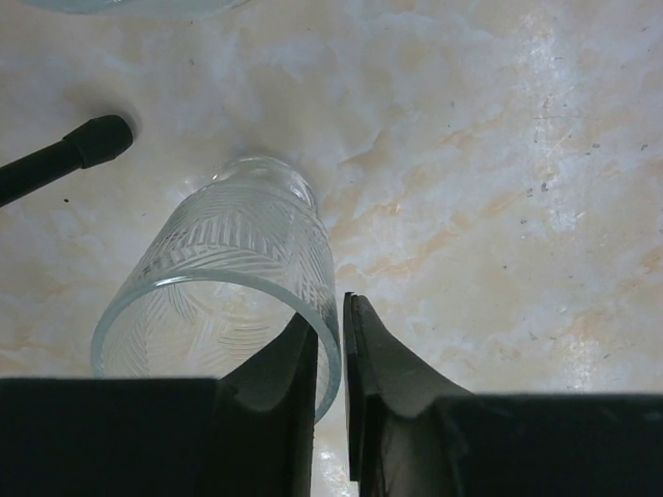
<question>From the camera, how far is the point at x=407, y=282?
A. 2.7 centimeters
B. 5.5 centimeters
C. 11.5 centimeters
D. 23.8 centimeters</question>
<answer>D</answer>
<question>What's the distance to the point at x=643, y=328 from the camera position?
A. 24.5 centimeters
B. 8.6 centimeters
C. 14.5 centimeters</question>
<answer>A</answer>
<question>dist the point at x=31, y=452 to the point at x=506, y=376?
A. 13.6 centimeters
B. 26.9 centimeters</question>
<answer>B</answer>
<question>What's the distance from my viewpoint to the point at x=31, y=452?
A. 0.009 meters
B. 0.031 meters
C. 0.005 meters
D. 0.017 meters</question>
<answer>B</answer>
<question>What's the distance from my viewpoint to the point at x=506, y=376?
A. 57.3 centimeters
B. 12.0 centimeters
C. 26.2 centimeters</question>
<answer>C</answer>
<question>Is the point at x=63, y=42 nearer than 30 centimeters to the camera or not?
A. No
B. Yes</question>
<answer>B</answer>
